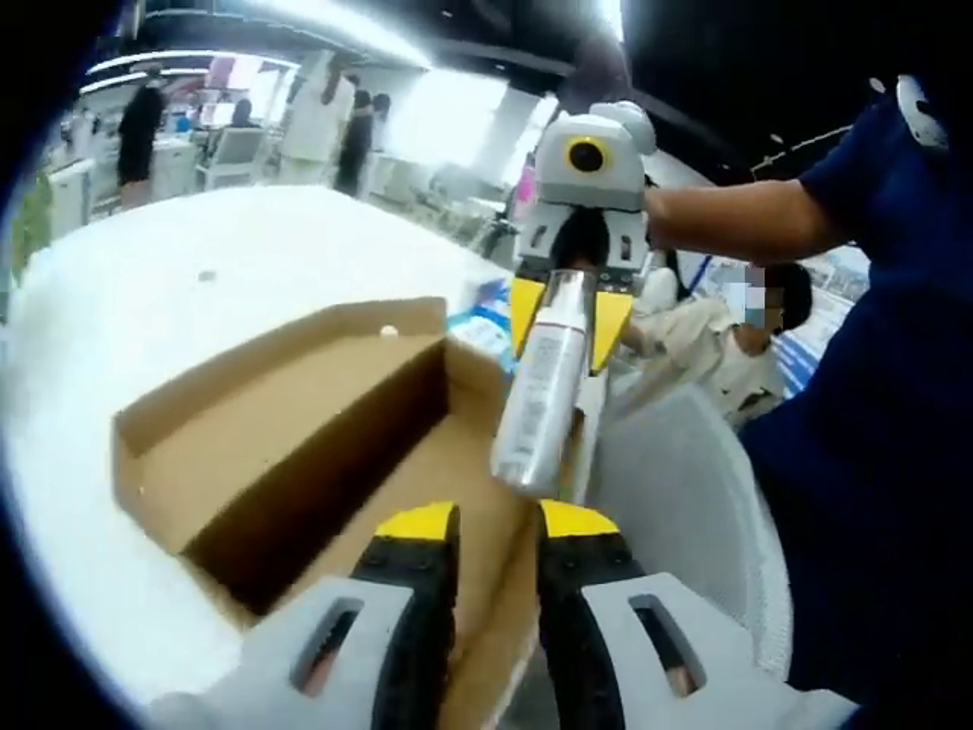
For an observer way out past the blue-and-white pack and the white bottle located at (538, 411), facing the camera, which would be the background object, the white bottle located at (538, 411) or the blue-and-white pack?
The white bottle.
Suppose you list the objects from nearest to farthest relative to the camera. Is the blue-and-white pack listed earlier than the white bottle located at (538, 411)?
No.
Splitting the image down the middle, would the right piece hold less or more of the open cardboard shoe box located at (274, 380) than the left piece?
Less.
